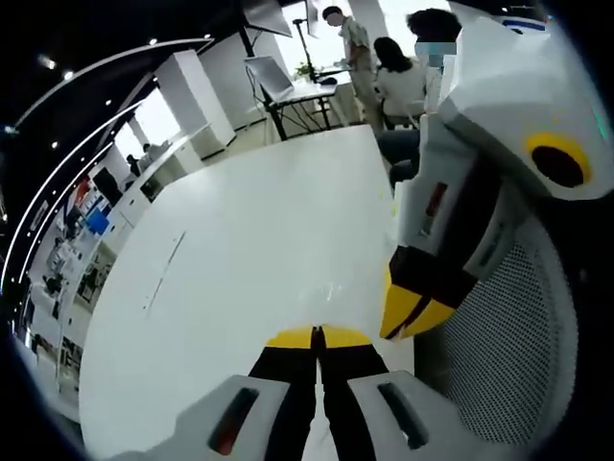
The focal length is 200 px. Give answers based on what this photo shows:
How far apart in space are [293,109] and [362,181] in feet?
8.445

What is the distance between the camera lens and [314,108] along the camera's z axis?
109.38 inches

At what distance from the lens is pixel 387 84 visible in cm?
133.9

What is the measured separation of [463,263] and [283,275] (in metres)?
0.287

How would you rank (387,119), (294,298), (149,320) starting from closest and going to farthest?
(294,298) < (149,320) < (387,119)

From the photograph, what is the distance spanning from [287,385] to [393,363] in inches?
8.29

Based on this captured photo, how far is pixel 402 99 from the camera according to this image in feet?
4.452

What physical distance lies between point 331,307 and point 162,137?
19.282 feet

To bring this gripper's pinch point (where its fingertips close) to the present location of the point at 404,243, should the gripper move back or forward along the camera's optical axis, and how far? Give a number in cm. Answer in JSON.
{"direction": "back", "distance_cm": 2.7}

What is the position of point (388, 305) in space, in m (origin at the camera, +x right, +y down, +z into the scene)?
(0.044, 0.044, 0.108)

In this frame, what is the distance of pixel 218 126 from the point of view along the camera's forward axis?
144.78 inches

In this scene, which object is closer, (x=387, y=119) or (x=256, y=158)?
(x=256, y=158)

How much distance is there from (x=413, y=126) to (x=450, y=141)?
1892 mm

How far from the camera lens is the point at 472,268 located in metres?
0.088

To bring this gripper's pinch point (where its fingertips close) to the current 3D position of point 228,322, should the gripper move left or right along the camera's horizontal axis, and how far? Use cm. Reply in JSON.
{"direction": "left", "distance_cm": 14.2}

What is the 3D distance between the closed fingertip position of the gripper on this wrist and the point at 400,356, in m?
0.169

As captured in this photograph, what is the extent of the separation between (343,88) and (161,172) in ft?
9.613

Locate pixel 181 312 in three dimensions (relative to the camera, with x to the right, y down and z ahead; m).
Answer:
(-0.278, 0.172, 0.340)

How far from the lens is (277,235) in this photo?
0.404m

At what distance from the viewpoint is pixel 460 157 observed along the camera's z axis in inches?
2.83

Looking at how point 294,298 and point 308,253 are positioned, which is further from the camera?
point 308,253

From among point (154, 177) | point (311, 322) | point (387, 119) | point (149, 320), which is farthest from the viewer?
point (154, 177)

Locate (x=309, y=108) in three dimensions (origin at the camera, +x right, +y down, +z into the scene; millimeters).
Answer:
(-61, -1878, 2703)

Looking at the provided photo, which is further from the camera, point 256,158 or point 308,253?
point 256,158

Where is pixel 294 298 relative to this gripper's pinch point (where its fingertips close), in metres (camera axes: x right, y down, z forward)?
(-0.027, 0.052, 0.178)

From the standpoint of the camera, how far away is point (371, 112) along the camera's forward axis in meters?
2.055

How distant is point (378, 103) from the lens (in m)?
1.912
